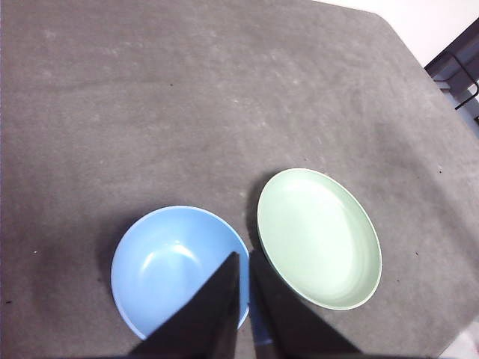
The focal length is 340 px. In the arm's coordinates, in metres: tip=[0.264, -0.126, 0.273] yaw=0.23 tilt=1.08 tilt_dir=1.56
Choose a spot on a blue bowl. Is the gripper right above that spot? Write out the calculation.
Blue bowl: at (168, 262)
Spot straight below the gripper: below the picture
Offset right in the picture ≈ 0.014 m
Offset up in the picture ≈ 0.105 m
Picture right, in the arm's axes = (cos(yaw), sin(yaw)) = (cos(0.23), sin(0.23)) = (0.974, 0.228)
Picture up, in the arm's axes = (-sin(yaw), cos(yaw)) = (-0.228, 0.974)
Move = offset right × picture right + offset up × picture up = 0.014 × (0.974, 0.228) + 0.105 × (-0.228, 0.974) = (-0.010, 0.105) m
Target = tip + move = (0.264, -0.126) + (-0.010, 0.105) = (0.254, -0.021) m
Length of the move = √((-0.010)² + 0.105²) = 0.105 m
Lined up (within 0.02 m)? 0.105 ≥ 0.02, so no
